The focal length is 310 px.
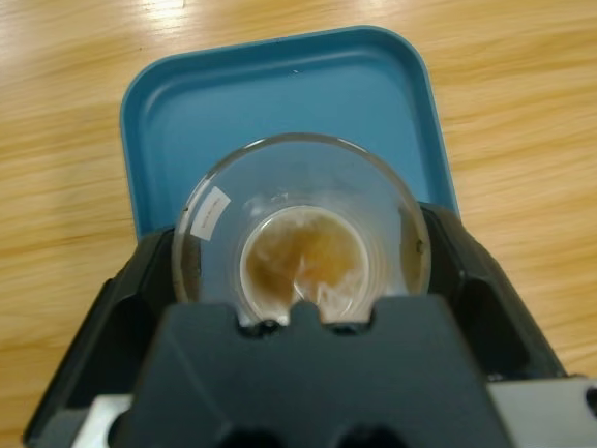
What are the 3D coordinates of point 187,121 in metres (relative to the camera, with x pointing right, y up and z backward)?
(-0.066, 0.061, -0.185)

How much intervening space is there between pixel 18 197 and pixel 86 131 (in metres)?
0.056

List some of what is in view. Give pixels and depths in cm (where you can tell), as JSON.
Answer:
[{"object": "little amber-brown coffee", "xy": [303, 264]}, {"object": "blue tray", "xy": [268, 86], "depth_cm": 18.7}, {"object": "tumbler", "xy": [303, 231]}]

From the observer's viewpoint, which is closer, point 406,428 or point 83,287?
point 406,428

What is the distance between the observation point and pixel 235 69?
188mm

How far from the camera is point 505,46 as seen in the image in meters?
0.195

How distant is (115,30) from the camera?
193 mm

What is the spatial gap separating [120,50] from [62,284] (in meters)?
0.146

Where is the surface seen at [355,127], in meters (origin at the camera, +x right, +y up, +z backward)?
(0.034, 0.057, -0.185)

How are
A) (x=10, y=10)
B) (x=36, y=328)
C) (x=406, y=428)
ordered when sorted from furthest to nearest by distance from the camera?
(x=10, y=10), (x=36, y=328), (x=406, y=428)

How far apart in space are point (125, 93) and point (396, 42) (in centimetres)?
15.8

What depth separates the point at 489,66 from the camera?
19.4cm

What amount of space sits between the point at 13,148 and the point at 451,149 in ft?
0.867

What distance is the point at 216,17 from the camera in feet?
0.641

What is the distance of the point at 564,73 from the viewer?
19.4 cm

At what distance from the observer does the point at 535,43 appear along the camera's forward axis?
19.6 centimetres

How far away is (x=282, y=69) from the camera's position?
18.8cm

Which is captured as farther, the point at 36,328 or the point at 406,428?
the point at 36,328
